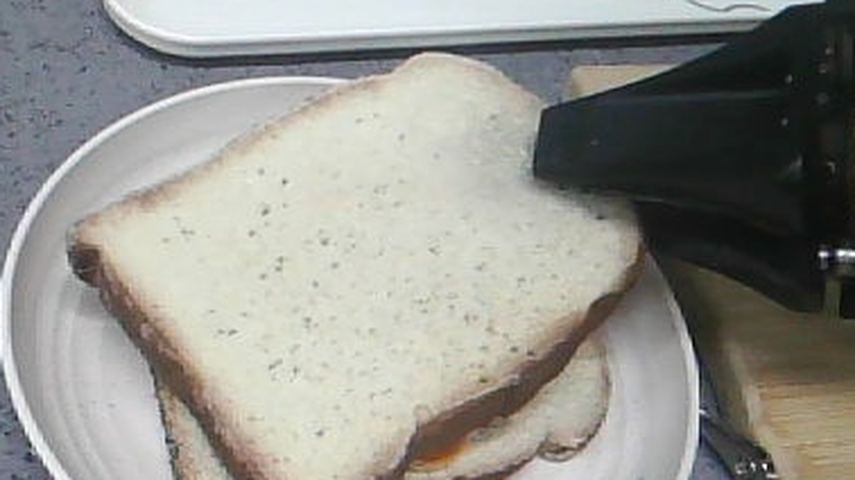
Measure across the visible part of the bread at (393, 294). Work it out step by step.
Actual span ≈ 10.8 cm
Edge pixels: (267, 125), (488, 420)
Span in pixels = √((488 − 267)² + (420 − 125)²) = 369 px
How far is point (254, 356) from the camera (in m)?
0.278
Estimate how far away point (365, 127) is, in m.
0.325
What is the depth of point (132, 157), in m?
0.348
